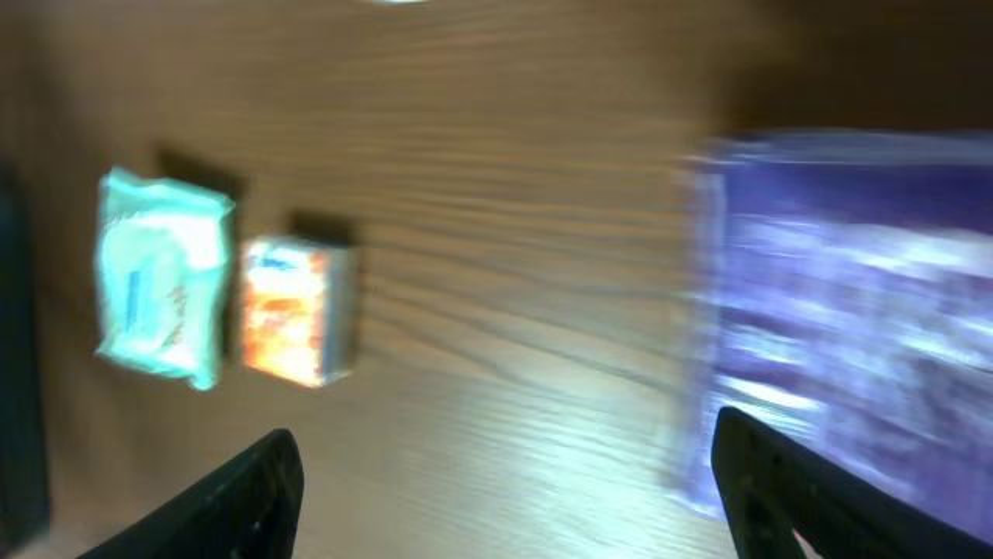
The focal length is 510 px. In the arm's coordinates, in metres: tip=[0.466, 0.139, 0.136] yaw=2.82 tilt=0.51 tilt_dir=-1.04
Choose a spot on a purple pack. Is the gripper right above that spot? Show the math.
Purple pack: pixel (846, 219)
Where the gripper would land: (617, 325)
Gap right in the image ≈ 0.084 m
Gap up in the image ≈ 0.047 m
Image right, in the arm's axes = (cos(yaw), sin(yaw)) = (cos(2.82), sin(2.82)) = (-0.949, 0.316)
Image up, in the arm's axes = (-sin(yaw), cos(yaw)) = (-0.316, -0.949)
Move = gap right * image right + gap up * image up = 0.084 * (-0.949, 0.316) + 0.047 * (-0.316, -0.949) = (-0.095, -0.018) m
Target = tip + move = (0.466, 0.139) + (-0.095, -0.018) = (0.371, 0.121) m
Length of the move = sqrt((-0.095)^2 + (-0.018)^2) = 0.097 m
Lined up (within 0.02 m)? 0.097 >= 0.02, so no
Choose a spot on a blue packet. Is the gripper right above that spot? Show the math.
Blue packet: pixel (163, 250)
Where the gripper would land: (617, 325)
Gap right in the image ≈ -0.255 m
Gap up in the image ≈ 0.029 m
Image right, in the arm's axes = (cos(yaw), sin(yaw)) = (cos(2.82), sin(2.82)) = (-0.949, 0.316)
Image up, in the arm's axes = (-sin(yaw), cos(yaw)) = (-0.316, -0.949)
Move = gap right * image right + gap up * image up = -0.255 * (-0.949, 0.316) + 0.029 * (-0.316, -0.949) = (0.233, -0.108) m
Target = tip + move = (0.466, 0.139) + (0.233, -0.108) = (0.699, 0.031) m
Length of the move = sqrt(0.233^2 + (-0.108)^2) = 0.257 m
Lined up (within 0.02 m)? 0.257 >= 0.02, so no
